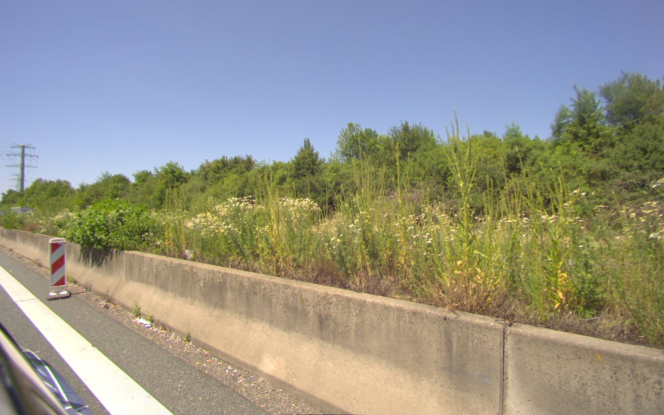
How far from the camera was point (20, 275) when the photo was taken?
8385 mm

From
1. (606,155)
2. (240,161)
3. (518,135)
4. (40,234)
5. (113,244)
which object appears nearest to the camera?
(113,244)

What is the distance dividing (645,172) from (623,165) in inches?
50.1

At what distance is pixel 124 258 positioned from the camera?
5.74m

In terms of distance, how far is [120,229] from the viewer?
6.60 m

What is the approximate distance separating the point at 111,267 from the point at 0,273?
4.86 m

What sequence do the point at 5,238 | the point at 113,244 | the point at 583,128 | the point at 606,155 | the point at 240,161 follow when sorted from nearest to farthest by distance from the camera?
the point at 113,244, the point at 5,238, the point at 606,155, the point at 583,128, the point at 240,161

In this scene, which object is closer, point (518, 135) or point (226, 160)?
point (518, 135)

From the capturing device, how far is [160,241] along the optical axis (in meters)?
5.98

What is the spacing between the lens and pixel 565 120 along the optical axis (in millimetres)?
26639

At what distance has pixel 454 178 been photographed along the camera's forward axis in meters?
26.1

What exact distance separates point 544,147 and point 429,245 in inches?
987

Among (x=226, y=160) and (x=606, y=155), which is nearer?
(x=606, y=155)

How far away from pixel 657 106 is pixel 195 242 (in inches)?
1202

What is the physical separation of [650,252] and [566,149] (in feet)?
83.0

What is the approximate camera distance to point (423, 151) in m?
31.9

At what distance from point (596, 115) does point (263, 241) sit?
91.7ft

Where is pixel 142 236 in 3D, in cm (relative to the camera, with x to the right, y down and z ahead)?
(-344, 55, 643)

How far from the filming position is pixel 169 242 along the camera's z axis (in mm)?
5882

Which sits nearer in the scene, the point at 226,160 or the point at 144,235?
the point at 144,235

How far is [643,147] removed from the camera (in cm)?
2009

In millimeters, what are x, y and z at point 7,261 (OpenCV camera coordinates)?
(-10165, 1701, 10964)

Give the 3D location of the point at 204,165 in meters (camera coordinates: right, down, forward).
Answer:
(-20.20, -6.59, 56.79)
